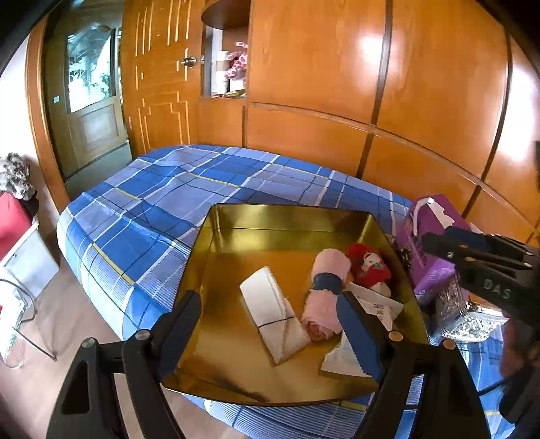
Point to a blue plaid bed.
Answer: (162, 209)
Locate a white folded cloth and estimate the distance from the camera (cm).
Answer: (273, 314), 21.6 centimeters
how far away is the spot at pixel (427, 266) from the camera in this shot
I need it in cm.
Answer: 19.5
